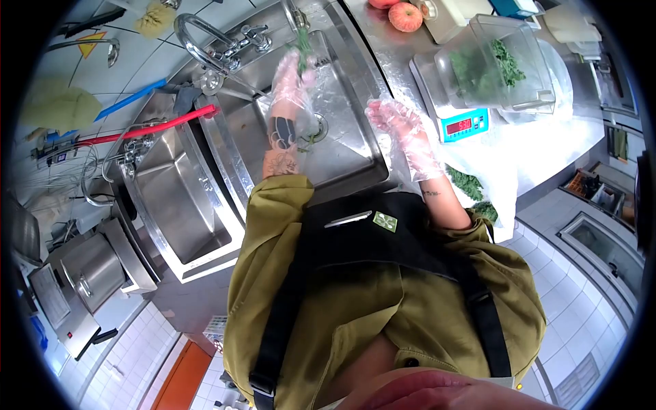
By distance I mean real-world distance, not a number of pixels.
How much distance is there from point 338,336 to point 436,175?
0.257 meters

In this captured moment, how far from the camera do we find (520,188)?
48.1 centimetres

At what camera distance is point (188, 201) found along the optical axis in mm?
893

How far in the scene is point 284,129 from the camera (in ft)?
1.173

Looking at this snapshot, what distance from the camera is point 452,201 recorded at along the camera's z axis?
0.306m

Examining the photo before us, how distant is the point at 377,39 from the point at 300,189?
40.8 cm

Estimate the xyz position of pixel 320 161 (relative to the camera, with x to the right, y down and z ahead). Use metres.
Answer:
(-0.039, -0.175, 0.820)

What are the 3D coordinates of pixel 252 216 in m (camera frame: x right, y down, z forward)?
(-0.130, 0.018, 0.333)

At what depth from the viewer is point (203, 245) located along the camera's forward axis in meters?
0.827

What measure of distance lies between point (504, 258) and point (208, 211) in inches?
43.05

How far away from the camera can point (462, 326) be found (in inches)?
5.94

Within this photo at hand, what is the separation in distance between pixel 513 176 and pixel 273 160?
24.25 inches

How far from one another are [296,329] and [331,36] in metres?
0.613

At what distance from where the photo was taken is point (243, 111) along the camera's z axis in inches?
24.97

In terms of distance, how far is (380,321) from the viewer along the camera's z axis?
171 mm

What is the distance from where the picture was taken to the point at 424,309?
178mm

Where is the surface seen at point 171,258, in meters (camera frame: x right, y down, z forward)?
(-0.663, 0.218, 0.673)
